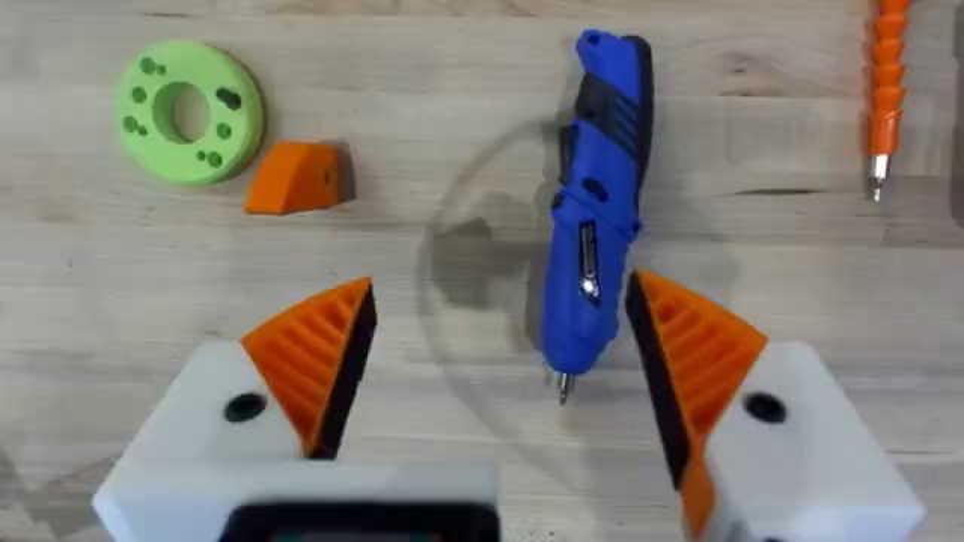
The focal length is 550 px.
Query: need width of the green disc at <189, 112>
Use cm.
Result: Just about 9.3 cm.
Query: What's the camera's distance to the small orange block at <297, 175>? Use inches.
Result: 11.7 in, roughly.
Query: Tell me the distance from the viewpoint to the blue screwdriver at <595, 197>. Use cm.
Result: Depth: 31.9 cm.
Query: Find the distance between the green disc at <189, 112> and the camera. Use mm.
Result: Looks like 363 mm.
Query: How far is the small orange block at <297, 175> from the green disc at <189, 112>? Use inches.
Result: It comes to 5.0 in.
